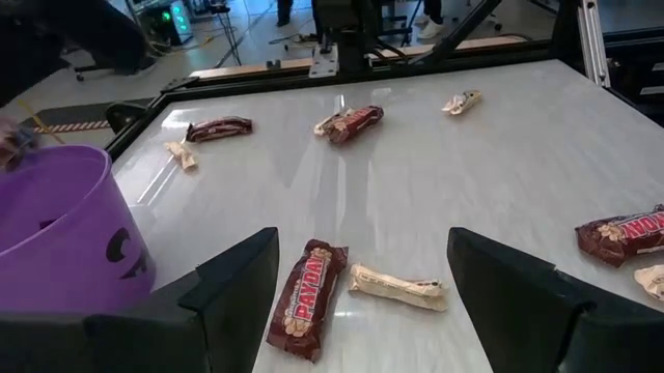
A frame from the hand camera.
**Question:** If you kept only the pixel columns with index above width / 2, would the part of the purple bucket seen at (77,265) still be visible?
**Answer:** No.

**Question:** For the purple bucket seen at (77,265) to come early in a sideways sweep across the picture, which side should the sweep start on, left or right?
**Answer:** Left.

